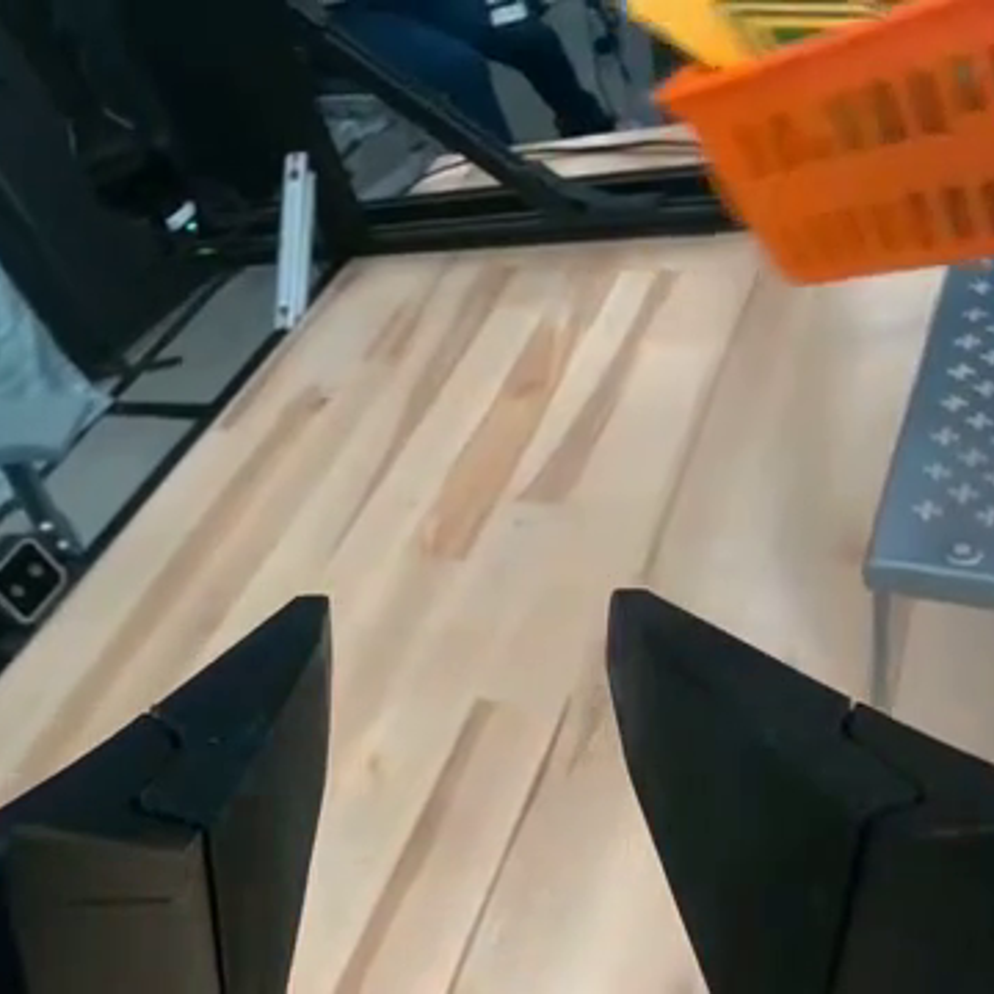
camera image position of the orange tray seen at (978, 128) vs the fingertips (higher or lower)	higher
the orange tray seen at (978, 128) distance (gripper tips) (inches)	5.7
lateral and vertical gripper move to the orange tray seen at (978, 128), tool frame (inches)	3.9 to the right / 2.4 up
